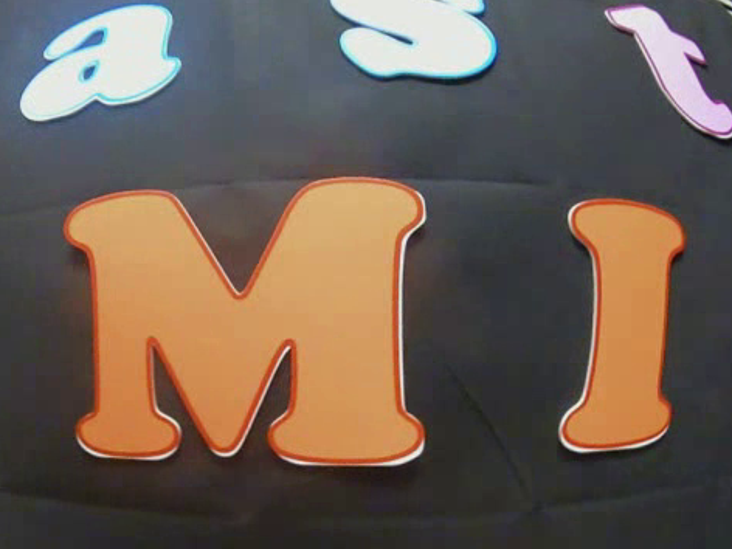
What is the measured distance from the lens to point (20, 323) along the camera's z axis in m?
0.433

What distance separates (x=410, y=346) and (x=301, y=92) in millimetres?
307

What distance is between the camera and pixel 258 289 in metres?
0.448

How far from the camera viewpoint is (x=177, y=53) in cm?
49.5

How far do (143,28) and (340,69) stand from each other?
0.812ft

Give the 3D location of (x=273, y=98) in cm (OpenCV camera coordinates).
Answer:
(-8.1, -21.0, 48.6)

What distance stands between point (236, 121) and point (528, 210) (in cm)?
30.0

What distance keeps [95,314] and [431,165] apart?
14.47 inches

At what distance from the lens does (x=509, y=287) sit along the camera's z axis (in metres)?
0.472

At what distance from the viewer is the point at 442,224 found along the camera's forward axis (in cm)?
47.1

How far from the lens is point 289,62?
497mm

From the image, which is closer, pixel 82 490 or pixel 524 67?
pixel 82 490

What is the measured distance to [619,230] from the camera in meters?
0.490

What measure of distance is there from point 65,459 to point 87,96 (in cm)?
47.3

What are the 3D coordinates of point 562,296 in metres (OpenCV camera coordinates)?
(0.198, 0.015, 0.476)

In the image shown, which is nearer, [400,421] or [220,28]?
[400,421]

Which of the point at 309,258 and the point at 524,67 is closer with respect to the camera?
the point at 309,258

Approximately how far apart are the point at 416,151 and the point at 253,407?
0.322m

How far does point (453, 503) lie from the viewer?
0.457m

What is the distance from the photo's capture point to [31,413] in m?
0.425

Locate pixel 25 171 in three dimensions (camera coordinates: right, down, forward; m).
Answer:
(-0.362, -0.157, 0.460)
